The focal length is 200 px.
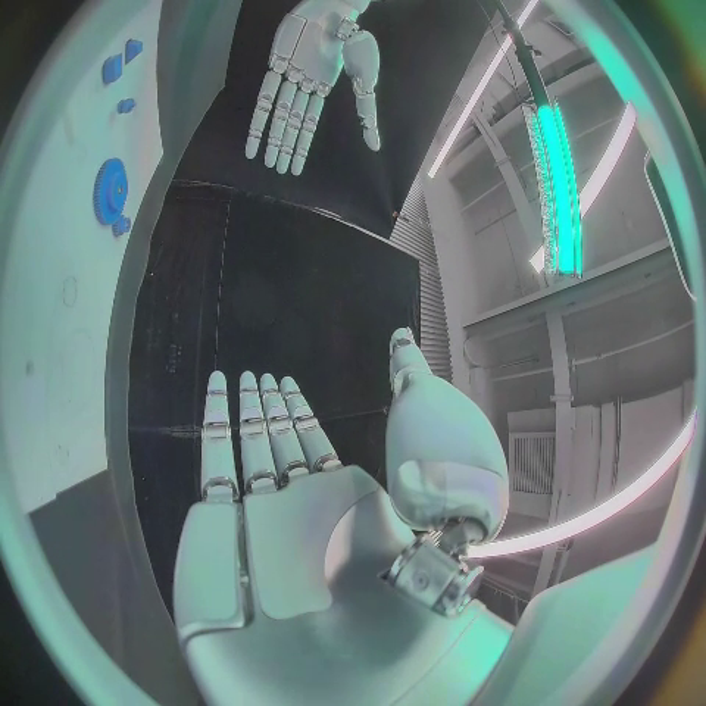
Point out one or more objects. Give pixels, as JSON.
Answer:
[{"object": "gear", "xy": [112, 193]}]

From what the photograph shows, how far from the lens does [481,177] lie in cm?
181.1

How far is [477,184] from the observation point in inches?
74.52

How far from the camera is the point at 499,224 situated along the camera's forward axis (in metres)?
1.736
